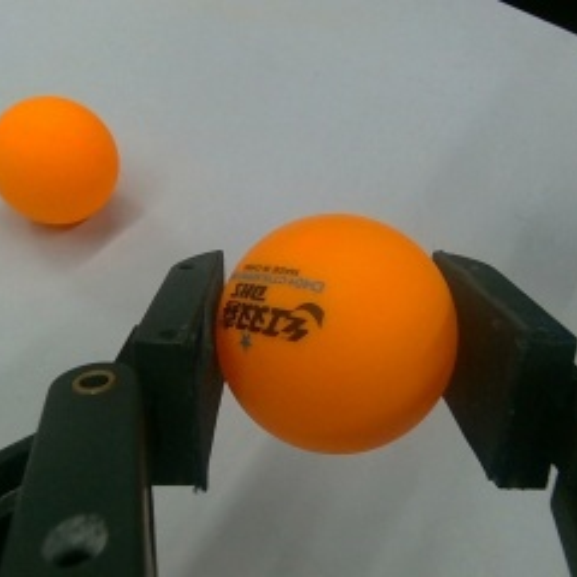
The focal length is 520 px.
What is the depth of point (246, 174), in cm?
20.7
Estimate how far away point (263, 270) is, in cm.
8.6
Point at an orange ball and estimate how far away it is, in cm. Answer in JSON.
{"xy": [335, 335], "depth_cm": 7.9}
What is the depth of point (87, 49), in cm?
23.5
